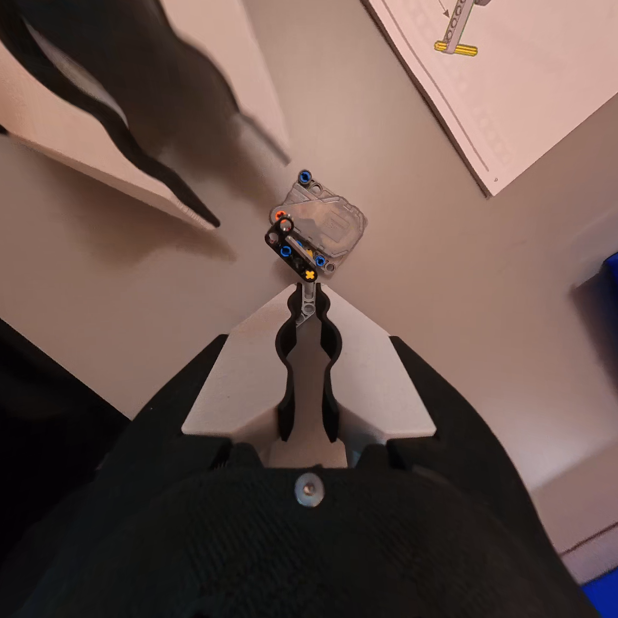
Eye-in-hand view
Between the spot at x=215, y=351 and the spot at x=424, y=212, how much farther out is the latter (inches)? Reply in plain English.
Around 3.1 inches deeper.
Let me know the depth of the spot at x=446, y=364. (in inches) Reply in plain English.
It's 7.7 inches away.
what depth is the spot at x=276, y=59 at
(in inches) Reply in plain English.
It's roughly 5.6 inches from the lens.
closer to camera: the spot at x=252, y=501 or the spot at x=582, y=559? Reply in plain English.
The spot at x=252, y=501 is in front.
